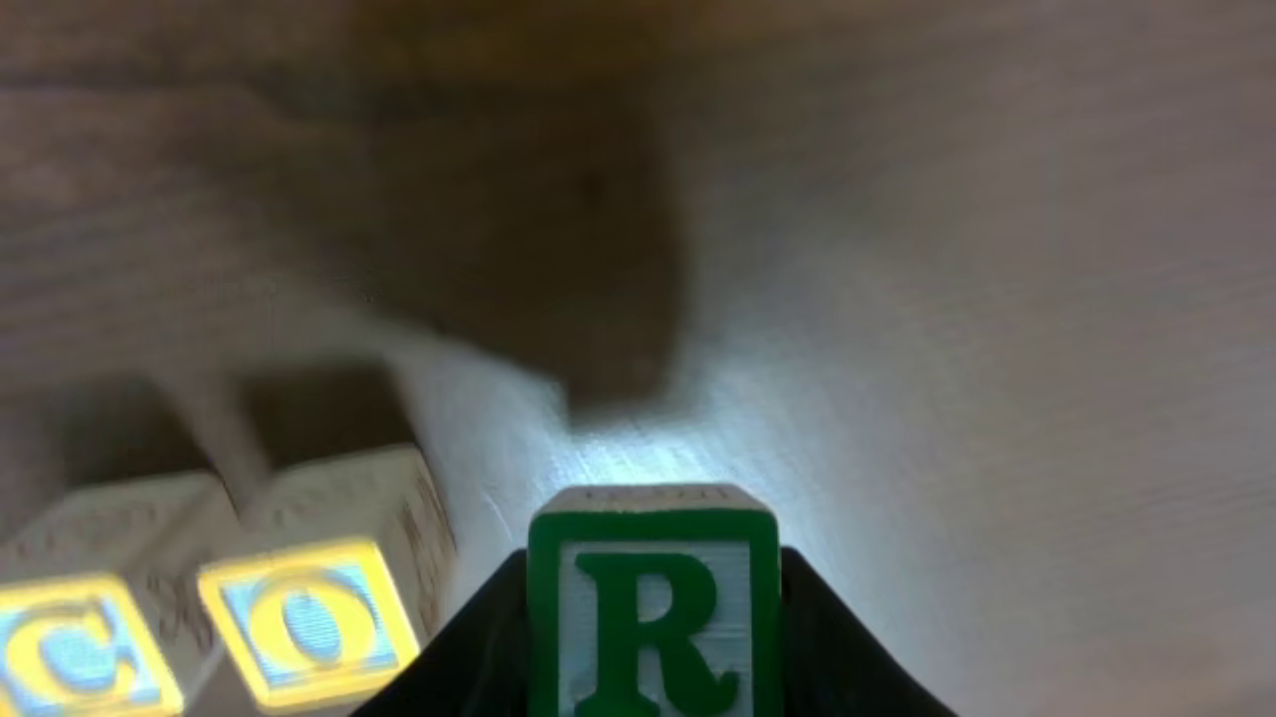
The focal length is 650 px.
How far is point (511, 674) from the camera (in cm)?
7.5
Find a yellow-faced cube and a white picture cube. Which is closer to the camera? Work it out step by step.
Yellow-faced cube: pixel (321, 588), depth ≈ 10.1 cm
White picture cube: pixel (652, 556), depth ≈ 7.6 cm
Depths: 7.6 < 10.1
Closer: white picture cube
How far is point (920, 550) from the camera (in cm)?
14.7
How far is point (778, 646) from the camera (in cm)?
7.3
